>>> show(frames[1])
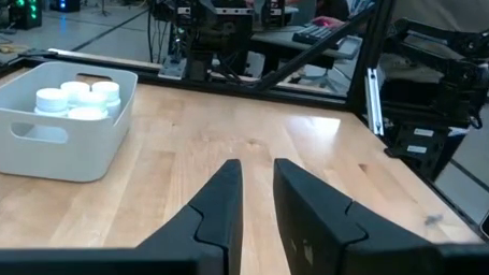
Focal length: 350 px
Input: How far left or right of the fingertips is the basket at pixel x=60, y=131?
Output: Left by 17.9 cm
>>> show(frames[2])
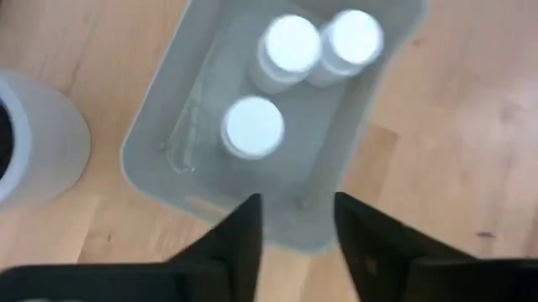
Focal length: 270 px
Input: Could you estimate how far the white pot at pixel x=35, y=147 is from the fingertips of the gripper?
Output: About 14.3 cm
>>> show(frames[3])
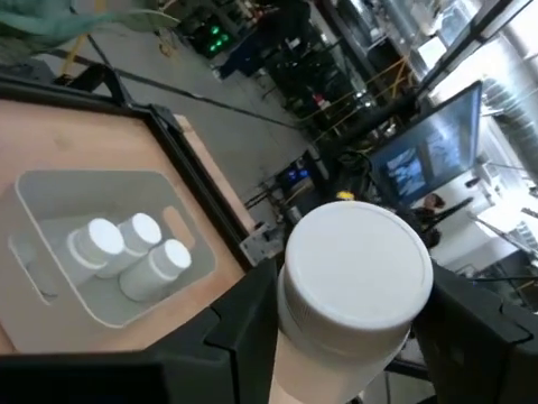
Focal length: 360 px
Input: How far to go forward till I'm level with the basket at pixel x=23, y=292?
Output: About 12.0 cm
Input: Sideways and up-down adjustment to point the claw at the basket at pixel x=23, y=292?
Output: Left by 21.0 cm, down by 8.9 cm
